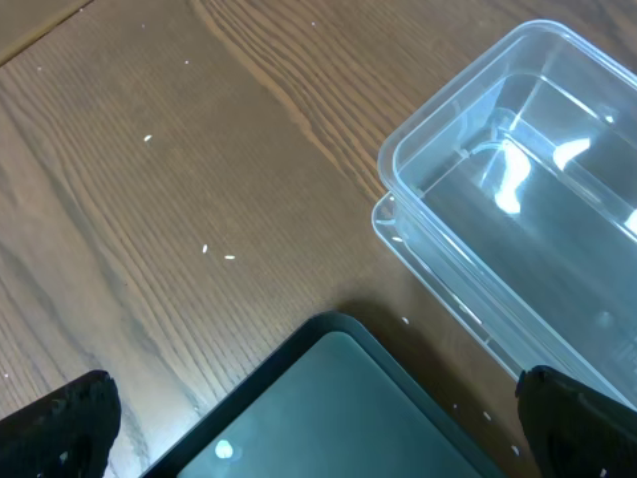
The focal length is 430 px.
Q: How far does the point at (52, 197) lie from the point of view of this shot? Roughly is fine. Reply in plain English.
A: The camera's distance to the point at (52, 197) comes out to 361 millimeters.
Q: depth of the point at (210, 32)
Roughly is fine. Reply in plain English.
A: The camera sees the point at (210, 32) at a depth of 391 millimeters.
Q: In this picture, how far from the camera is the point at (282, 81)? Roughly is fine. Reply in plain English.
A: The distance between the lens and the point at (282, 81) is 369 millimeters.
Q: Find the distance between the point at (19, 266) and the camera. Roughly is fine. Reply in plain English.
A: The point at (19, 266) appears at a camera distance of 347 millimeters.
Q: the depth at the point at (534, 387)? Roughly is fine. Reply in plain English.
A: The camera is separated from the point at (534, 387) by 86 millimeters.
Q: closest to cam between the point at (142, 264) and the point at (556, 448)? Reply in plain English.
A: Checking the point at (142, 264) against the point at (556, 448), the one with less depth is the point at (556, 448).
